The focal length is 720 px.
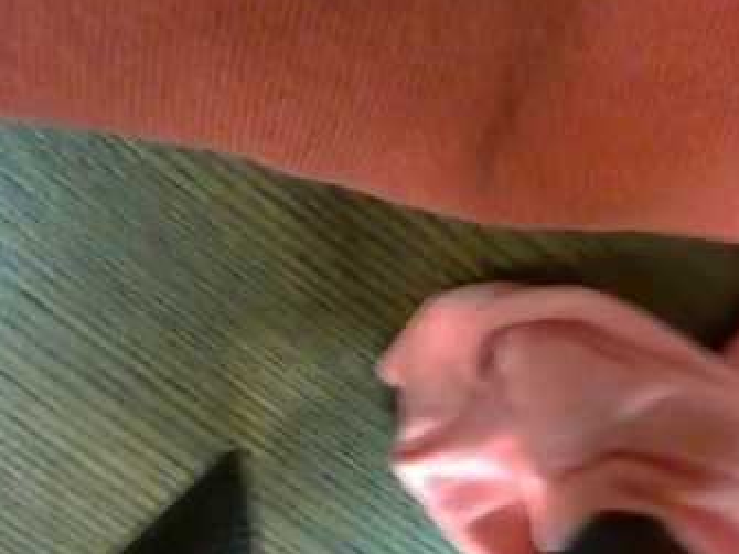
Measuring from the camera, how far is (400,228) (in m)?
0.095

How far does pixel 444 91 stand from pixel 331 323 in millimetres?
43

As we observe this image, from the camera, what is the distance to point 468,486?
9.8 centimetres

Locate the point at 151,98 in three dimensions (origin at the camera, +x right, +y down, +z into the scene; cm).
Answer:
(-2.1, -1.8, 7.1)

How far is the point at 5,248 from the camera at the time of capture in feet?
0.324

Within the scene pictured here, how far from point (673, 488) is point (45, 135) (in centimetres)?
9.3

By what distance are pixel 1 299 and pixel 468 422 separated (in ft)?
0.215

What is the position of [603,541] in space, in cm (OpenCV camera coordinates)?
(2.3, 2.6, 6.9)

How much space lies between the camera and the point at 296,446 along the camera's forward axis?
0.103 meters

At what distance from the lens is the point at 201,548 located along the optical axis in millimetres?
72

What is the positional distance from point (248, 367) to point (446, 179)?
1.78 inches

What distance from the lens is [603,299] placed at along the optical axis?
3.54 inches

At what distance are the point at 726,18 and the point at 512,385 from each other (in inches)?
2.03

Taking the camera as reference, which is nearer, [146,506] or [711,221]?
[711,221]

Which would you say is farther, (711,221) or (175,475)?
(175,475)

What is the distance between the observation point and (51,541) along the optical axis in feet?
0.355

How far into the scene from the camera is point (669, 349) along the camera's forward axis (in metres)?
0.089

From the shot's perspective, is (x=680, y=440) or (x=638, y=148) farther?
(x=680, y=440)

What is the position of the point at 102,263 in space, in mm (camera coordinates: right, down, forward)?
(-36, -2, 98)

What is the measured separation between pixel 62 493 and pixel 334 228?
55 millimetres

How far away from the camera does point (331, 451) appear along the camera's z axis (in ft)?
0.337
